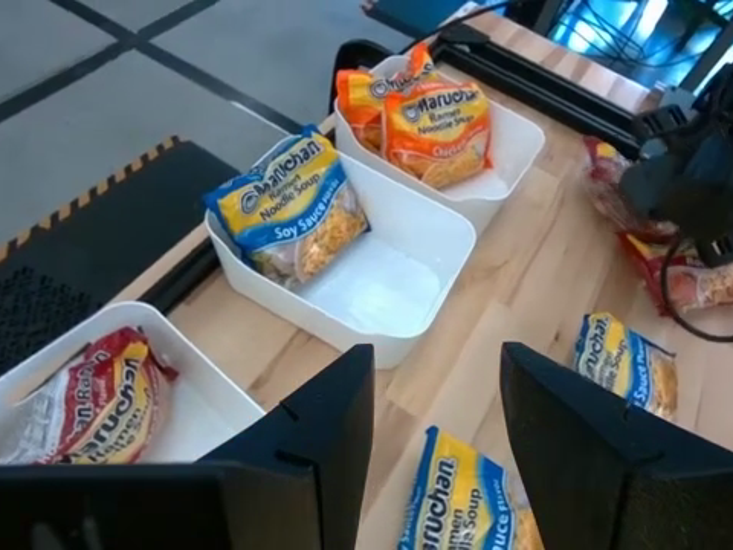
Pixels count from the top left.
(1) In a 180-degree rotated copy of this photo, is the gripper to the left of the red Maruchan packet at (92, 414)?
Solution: Yes.
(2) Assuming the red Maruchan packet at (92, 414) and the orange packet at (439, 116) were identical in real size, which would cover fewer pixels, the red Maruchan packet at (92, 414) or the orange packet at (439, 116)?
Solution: The orange packet.
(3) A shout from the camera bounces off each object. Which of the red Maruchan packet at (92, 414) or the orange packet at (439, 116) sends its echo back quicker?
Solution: The red Maruchan packet.
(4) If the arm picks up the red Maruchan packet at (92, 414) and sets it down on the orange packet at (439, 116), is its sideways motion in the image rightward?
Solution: Yes.
